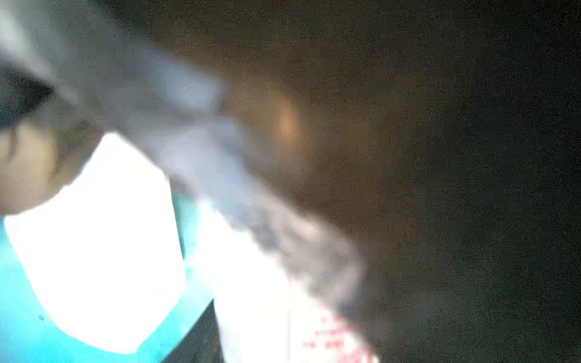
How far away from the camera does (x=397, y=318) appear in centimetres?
7.3

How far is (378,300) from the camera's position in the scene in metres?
0.074

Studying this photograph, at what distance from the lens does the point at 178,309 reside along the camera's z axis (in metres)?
0.074

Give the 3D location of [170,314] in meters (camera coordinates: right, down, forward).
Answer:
(-0.043, 0.049, 0.073)

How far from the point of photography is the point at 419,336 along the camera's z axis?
0.065 metres

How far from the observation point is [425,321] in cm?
7.5

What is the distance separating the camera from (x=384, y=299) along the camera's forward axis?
74 millimetres

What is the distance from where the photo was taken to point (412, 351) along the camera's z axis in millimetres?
68

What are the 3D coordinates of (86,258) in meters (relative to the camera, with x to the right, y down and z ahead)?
(-0.092, 0.038, 0.092)

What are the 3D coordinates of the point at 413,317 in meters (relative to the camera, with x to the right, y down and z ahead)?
(0.045, 0.051, 0.075)

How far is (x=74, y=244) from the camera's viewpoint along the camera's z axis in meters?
0.090

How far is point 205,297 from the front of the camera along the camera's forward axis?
0.280ft
